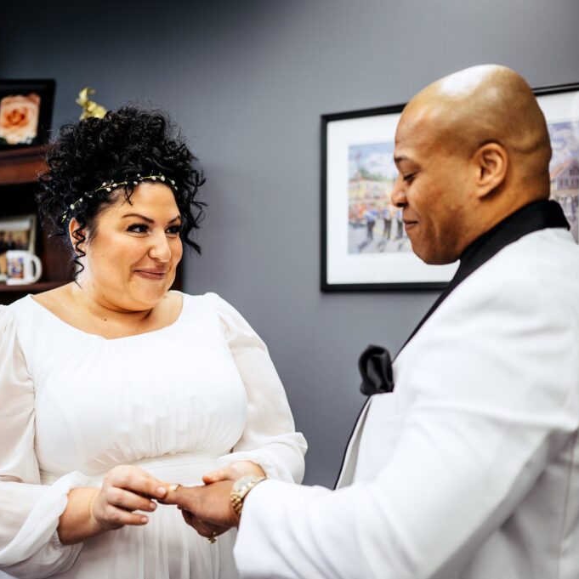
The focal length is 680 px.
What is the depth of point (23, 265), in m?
2.64
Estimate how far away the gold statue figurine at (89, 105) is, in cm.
241.4
